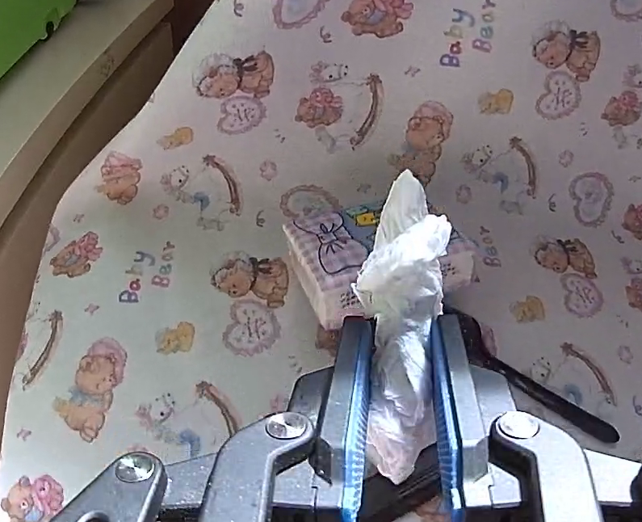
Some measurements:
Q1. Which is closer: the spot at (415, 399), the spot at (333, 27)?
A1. That's the spot at (415, 399).

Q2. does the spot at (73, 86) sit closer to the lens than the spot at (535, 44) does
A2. no

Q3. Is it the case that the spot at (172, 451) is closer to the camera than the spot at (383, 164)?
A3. yes

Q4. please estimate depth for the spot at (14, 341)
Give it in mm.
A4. The camera is 281 mm from the spot at (14, 341).

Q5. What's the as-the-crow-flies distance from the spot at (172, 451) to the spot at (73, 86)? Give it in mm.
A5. About 250 mm apart.

